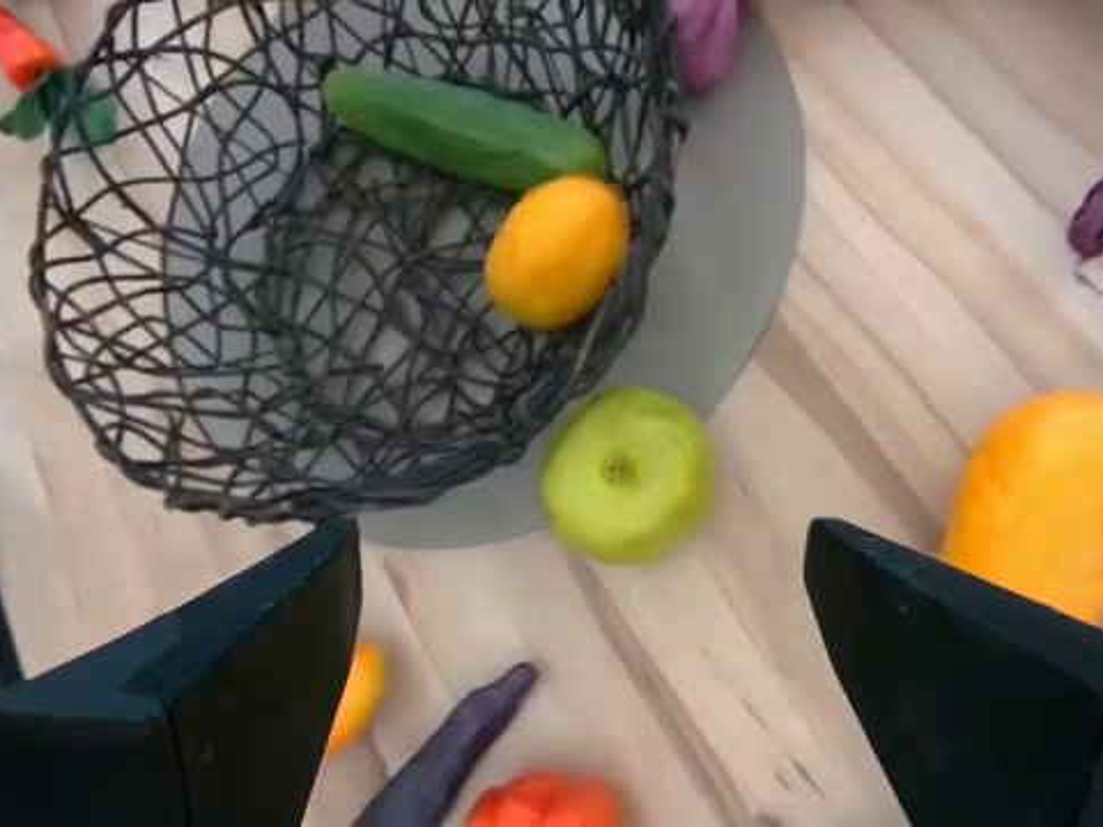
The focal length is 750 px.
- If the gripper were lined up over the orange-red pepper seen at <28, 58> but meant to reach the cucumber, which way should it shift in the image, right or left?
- right
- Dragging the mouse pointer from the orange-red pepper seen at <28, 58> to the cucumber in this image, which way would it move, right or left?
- right
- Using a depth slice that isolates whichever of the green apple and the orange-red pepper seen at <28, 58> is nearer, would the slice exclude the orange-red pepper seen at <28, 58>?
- yes
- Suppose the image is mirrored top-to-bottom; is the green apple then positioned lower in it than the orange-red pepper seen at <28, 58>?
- no
